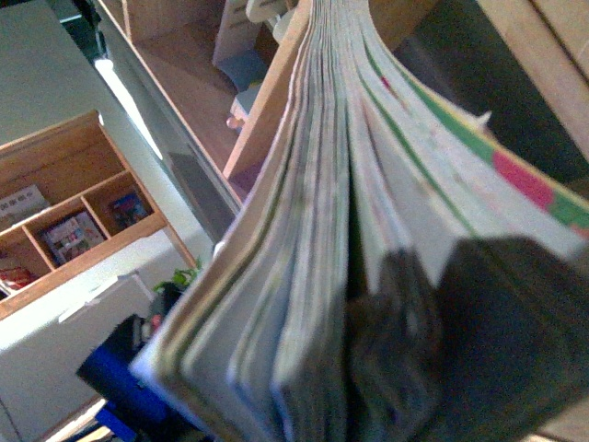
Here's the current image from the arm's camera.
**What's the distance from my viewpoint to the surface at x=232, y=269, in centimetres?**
About 6.5 cm from the camera.

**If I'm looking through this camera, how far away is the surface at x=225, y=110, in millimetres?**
I'd estimate 752 mm.

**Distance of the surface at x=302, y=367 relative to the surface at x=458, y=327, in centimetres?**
The distance is about 3.1 cm.

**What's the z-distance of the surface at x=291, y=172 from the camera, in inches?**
Maybe 2.7 in.

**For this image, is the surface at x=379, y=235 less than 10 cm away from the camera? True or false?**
true

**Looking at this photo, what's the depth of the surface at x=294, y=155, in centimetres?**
About 6.9 cm from the camera.

